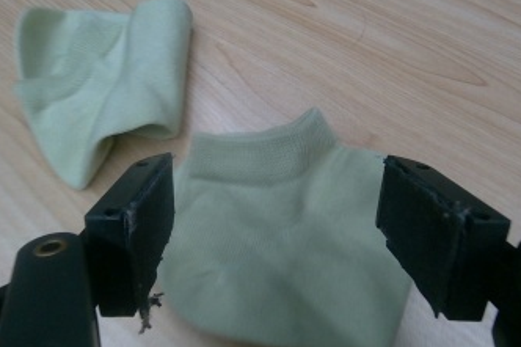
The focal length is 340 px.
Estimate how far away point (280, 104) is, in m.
0.167
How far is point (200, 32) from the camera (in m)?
0.194
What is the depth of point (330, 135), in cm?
15.8
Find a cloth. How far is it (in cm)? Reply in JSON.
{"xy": [102, 58], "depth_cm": 17.9}
